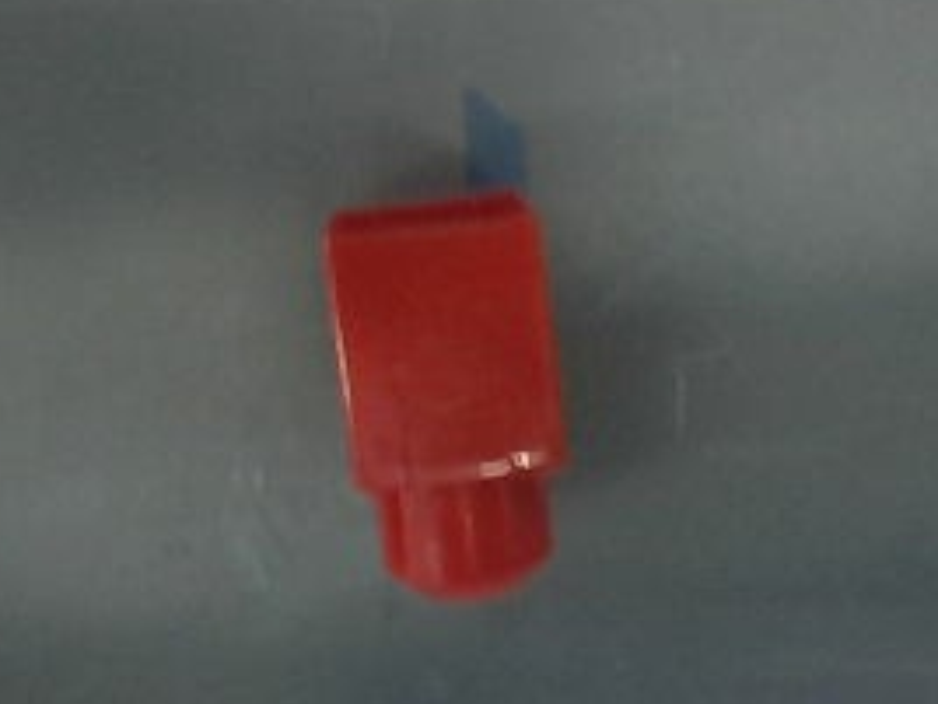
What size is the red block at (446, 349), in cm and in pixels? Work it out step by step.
Real span ≈ 5.9 cm
Endpoints: (428, 204), (477, 593)
Span in the image = √((477 - 428)² + (593 - 204)²) = 392 px
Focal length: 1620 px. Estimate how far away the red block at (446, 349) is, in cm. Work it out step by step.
Depth = focal length · real span / span in the image = 1620 · 5.9 / 392 = 24.4 cm
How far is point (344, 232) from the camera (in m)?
0.235
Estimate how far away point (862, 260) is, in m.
0.271
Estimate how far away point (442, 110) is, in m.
0.265
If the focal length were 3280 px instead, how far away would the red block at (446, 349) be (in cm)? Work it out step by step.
Depth = focal length · real span / span in the image = 3280 · 5.9 / 392 = 49.4 cm
